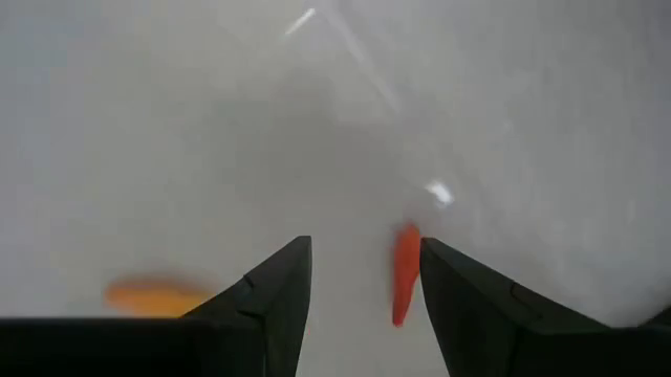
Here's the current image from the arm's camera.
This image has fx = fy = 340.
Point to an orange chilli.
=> (147, 296)
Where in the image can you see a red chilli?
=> (405, 274)
